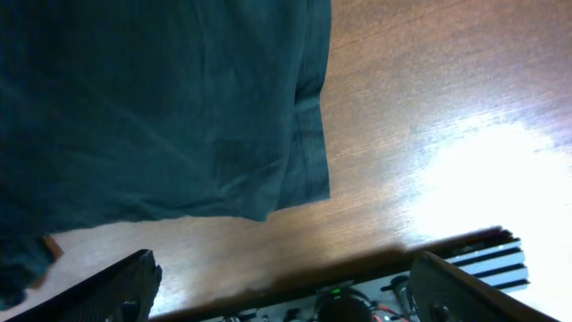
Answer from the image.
Prompt: In 3D, how far are the fingertips from the black garment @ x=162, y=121?
Response: 272 millimetres

